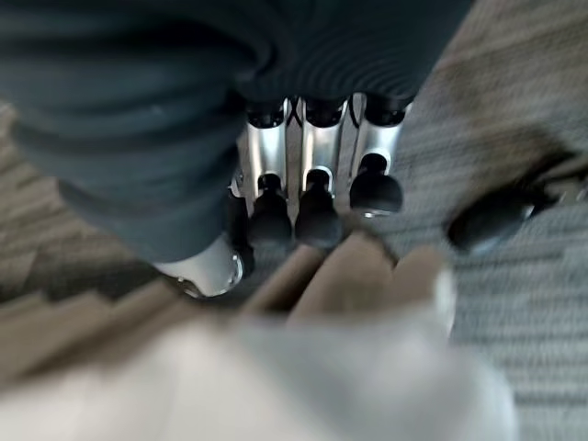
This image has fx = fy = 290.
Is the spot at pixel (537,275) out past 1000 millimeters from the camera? no
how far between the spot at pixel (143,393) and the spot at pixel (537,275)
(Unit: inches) 21.9 inches
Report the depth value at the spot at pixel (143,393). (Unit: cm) 12.2 centimeters
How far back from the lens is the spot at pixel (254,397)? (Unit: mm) 105 millimeters
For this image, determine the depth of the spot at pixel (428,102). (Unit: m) 0.459 meters
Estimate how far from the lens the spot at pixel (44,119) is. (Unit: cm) 5.8 centimeters
